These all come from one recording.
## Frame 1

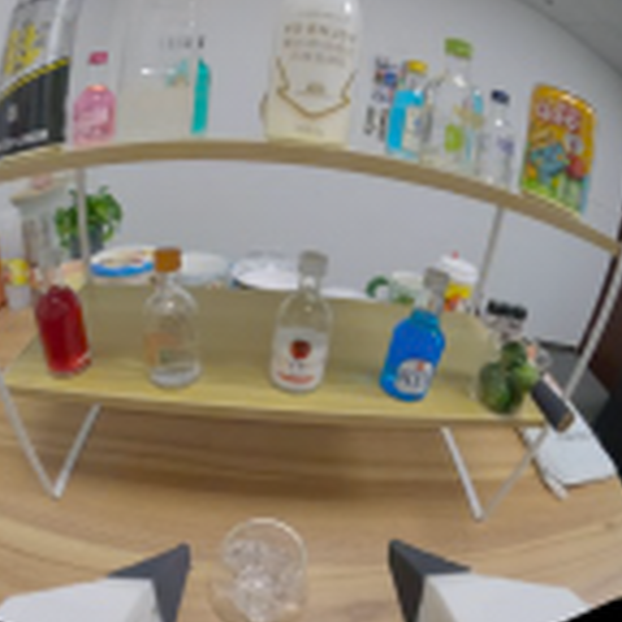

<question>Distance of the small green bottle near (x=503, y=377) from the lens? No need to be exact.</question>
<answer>11 in</answer>
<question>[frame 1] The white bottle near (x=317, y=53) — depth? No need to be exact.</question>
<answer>7 in</answer>
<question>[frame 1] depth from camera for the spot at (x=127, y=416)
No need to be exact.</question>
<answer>17 in</answer>
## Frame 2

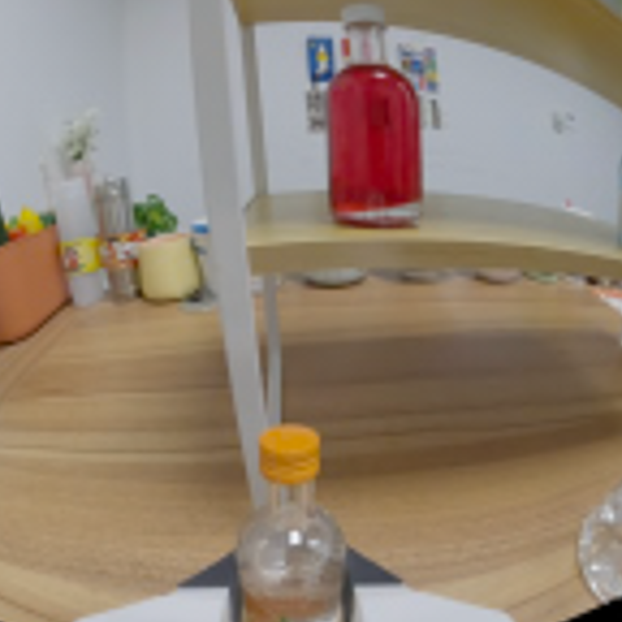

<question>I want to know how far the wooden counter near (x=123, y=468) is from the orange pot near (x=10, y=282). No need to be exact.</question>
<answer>15 in</answer>
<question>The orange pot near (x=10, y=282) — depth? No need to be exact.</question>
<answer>16 in</answer>
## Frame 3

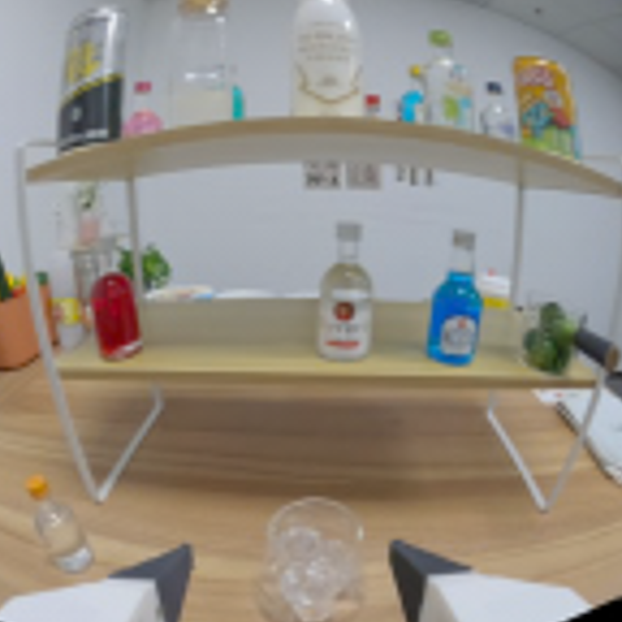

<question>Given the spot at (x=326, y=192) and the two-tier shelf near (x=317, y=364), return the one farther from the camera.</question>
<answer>the spot at (x=326, y=192)</answer>
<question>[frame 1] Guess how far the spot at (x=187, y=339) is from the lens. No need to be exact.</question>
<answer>9 in</answer>
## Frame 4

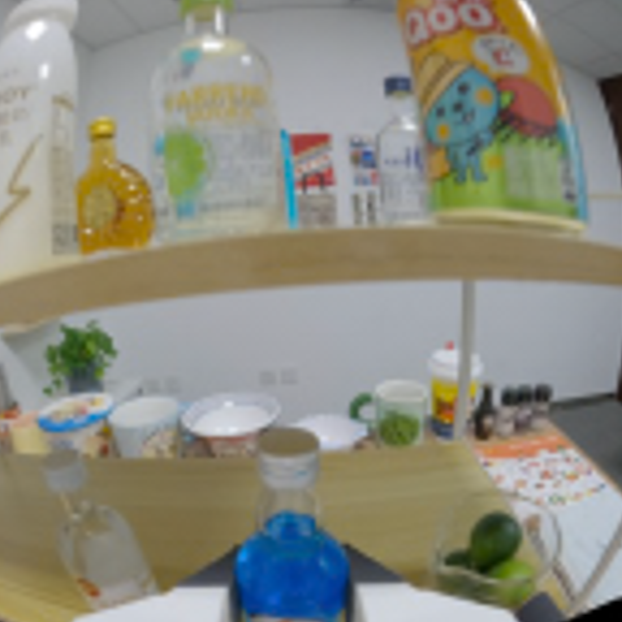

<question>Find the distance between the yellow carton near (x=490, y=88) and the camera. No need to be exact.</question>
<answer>3 in</answer>
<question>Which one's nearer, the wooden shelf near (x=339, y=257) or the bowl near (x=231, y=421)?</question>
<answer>the wooden shelf</answer>
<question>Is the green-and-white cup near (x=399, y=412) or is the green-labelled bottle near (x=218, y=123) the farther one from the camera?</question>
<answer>the green-and-white cup</answer>
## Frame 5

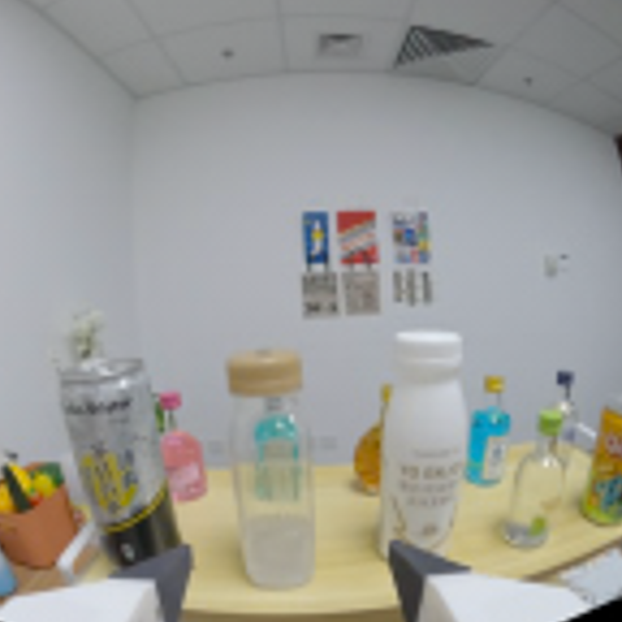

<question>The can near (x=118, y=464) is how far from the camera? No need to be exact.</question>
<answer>7 in</answer>
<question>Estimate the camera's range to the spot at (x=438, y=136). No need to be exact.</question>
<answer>78 in</answer>
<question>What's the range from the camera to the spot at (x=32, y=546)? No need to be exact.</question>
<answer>18 in</answer>
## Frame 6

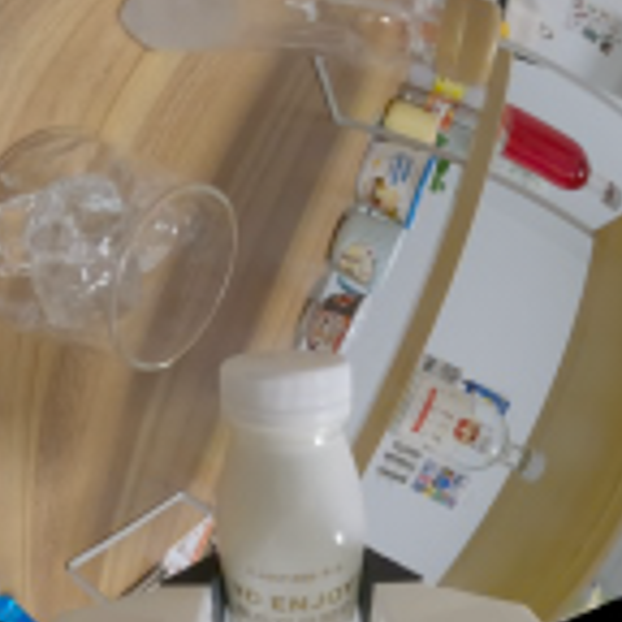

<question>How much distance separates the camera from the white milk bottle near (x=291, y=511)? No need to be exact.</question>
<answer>3 in</answer>
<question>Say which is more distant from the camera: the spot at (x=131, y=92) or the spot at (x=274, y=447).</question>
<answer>the spot at (x=131, y=92)</answer>
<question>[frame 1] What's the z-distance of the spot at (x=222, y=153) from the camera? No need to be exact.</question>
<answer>7 in</answer>
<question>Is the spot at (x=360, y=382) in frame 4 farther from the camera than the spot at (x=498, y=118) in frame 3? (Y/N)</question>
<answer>Y</answer>
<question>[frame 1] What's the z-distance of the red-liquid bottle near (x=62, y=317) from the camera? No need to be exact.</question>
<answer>9 in</answer>
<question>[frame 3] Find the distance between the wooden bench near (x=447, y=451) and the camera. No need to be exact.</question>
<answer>16 in</answer>
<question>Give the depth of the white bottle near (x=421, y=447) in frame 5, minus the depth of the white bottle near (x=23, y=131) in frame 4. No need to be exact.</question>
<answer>4 in</answer>
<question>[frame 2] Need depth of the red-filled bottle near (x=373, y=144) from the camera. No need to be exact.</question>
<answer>5 in</answer>
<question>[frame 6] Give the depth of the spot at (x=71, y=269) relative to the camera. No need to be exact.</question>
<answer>3 in</answer>
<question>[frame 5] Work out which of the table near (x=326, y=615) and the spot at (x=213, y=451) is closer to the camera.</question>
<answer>the table near (x=326, y=615)</answer>
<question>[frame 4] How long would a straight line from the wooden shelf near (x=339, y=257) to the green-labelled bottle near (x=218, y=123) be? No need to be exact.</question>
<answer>2 in</answer>
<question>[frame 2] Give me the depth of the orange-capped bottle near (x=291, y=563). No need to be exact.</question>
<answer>3 in</answer>
